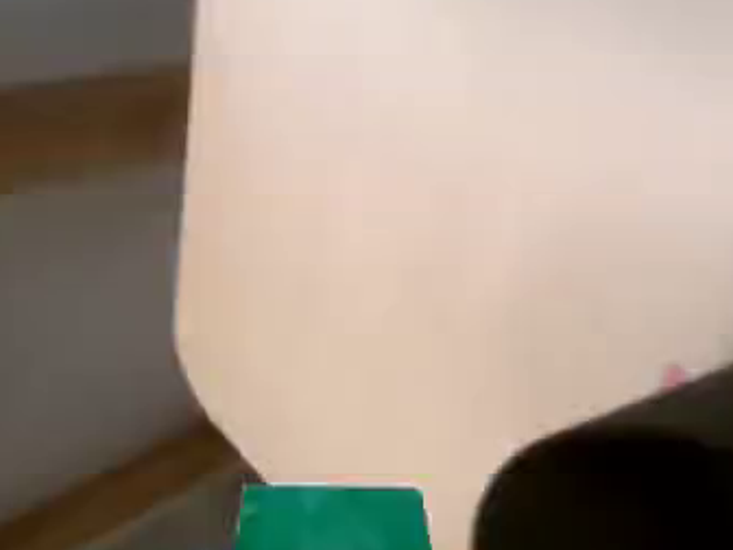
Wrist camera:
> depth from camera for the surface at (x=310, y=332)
14.2 inches
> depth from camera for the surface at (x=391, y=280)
12.5 inches
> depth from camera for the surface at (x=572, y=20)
9.3 inches
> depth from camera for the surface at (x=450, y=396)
12.3 inches
